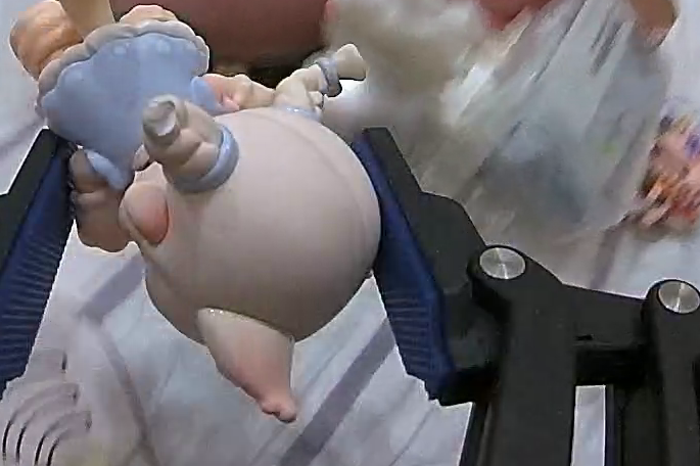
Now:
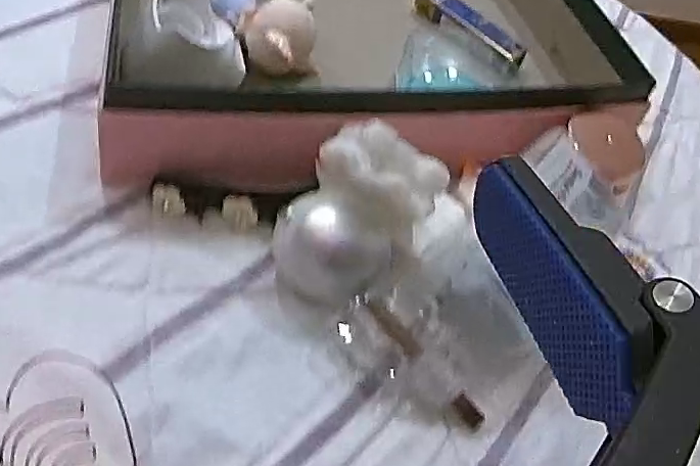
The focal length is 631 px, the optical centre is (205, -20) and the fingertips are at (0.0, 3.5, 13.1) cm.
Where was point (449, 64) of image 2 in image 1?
out of view
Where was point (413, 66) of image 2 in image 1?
out of view
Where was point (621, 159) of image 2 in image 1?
[654, 8]
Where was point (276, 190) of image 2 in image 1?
[268, 57]
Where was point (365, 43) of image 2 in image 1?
out of view
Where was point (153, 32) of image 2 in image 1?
out of view
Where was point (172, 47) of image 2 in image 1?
out of view
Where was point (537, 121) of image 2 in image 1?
out of view
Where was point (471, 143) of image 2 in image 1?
out of view
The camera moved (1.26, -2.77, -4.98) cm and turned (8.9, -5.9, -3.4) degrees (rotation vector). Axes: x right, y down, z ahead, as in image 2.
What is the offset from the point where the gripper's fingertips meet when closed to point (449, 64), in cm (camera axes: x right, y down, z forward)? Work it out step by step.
Same point in image 1: out of view, so can't triangulate
Estimated depth ~ 31.1 cm
Right of the camera ~ 12.7 cm
Down from the camera ~ 4.4 cm
Offset = (right, down, depth) - fingertips = (12.7, 4.4, 31.1) - (0.0, 3.5, 13.1) = (12.7, 0.9, 18.0) cm
Between the fingers? no
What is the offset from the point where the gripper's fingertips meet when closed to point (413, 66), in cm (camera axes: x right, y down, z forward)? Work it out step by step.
Same point in image 1: out of view, so can't triangulate
Estimated depth ~ 31.4 cm
Right of the camera ~ 10.8 cm
Down from the camera ~ 4.5 cm
Offset = (right, down, depth) - fingertips = (10.8, 4.5, 31.4) - (0.0, 3.5, 13.1) = (10.8, 1.0, 18.3) cm
Between the fingers? no
